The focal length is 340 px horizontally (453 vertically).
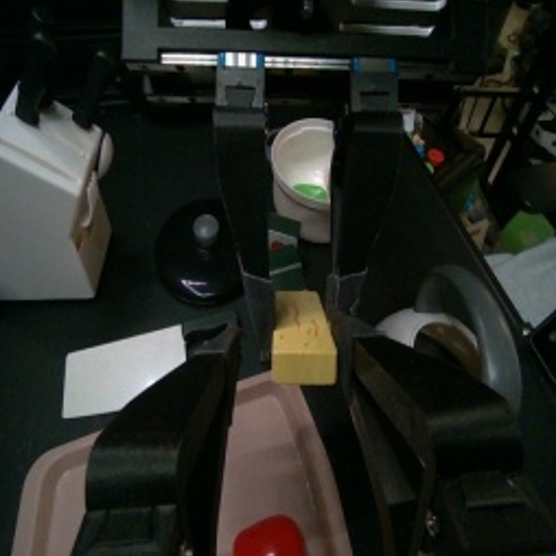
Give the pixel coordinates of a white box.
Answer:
(42, 195)

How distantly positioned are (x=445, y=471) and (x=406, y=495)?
3.5cm

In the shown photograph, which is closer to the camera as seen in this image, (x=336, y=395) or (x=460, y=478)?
(x=460, y=478)

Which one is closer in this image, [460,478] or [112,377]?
[460,478]

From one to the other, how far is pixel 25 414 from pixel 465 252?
484mm

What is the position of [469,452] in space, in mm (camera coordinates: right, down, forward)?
(40, 27, 71)

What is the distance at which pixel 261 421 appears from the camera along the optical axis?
0.30 meters

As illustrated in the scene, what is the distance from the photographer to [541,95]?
4.976 feet

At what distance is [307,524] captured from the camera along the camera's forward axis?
0.26 meters

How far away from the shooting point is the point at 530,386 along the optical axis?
0.34 meters

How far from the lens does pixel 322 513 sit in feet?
0.85

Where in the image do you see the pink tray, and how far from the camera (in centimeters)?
[64, 502], 25.8 centimeters

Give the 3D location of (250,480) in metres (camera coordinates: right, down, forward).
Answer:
(-0.022, 0.123, 0.275)

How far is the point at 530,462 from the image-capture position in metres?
0.30

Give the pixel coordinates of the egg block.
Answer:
(303,342)

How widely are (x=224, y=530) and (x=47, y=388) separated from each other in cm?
18.4

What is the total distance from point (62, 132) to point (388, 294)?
337mm

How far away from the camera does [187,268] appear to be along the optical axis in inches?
14.33

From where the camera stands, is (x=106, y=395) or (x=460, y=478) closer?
(x=460, y=478)

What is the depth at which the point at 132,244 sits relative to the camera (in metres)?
0.39
